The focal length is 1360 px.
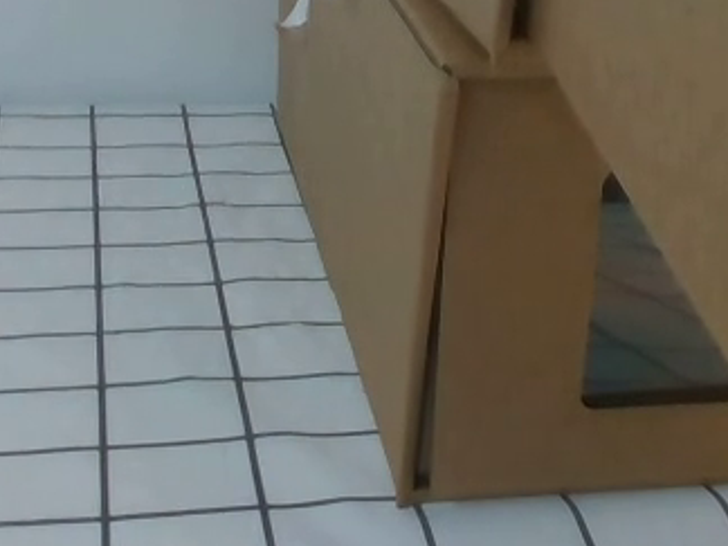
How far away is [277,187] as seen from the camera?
513 mm

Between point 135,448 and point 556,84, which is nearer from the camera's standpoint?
point 556,84

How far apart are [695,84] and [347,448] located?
0.179 m

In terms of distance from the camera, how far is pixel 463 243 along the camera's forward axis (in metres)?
0.309

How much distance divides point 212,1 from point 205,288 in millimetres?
174

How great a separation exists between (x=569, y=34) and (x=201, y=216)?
0.812 ft

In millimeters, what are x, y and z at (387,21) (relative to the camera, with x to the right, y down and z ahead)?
(6, -62, 340)

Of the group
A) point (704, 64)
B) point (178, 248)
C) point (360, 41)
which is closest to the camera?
point (704, 64)

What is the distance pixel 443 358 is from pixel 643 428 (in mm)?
57

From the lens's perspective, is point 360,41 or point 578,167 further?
point 360,41

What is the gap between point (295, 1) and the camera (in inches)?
20.24

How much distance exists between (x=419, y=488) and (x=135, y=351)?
0.348ft

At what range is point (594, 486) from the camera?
345 millimetres

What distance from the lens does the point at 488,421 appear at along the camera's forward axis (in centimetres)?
33.0

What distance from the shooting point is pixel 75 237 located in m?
0.465

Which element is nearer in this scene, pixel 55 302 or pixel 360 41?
pixel 360 41

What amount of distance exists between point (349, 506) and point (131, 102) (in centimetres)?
29.2

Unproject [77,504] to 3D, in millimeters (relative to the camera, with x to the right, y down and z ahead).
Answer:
(-70, 57, 331)

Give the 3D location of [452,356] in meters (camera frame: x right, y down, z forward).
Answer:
(0.021, 0.020, 0.320)

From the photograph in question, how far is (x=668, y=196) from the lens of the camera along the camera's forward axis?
216mm

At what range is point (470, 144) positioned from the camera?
0.296 m

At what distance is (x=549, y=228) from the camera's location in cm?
30.9

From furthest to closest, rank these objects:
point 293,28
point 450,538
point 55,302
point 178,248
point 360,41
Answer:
point 293,28, point 178,248, point 55,302, point 360,41, point 450,538
